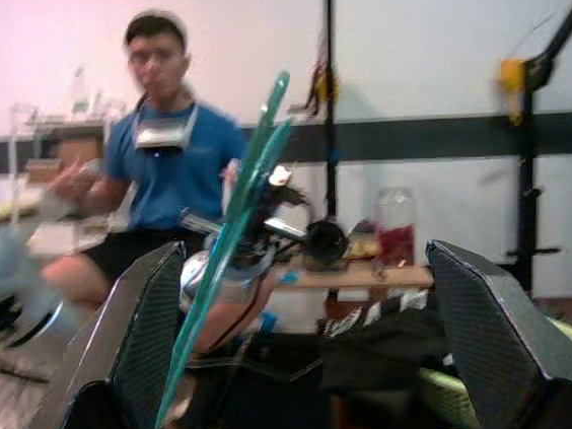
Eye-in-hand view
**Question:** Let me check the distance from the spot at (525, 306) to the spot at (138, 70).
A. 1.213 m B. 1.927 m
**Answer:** A

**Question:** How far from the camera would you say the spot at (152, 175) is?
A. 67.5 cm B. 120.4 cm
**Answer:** B

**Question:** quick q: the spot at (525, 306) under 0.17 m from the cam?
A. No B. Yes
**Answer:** B

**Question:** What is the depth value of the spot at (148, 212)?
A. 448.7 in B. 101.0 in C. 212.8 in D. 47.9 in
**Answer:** D

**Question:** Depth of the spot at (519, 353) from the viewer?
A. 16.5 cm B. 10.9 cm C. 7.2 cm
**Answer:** C

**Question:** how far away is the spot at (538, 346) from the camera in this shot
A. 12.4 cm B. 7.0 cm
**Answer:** B

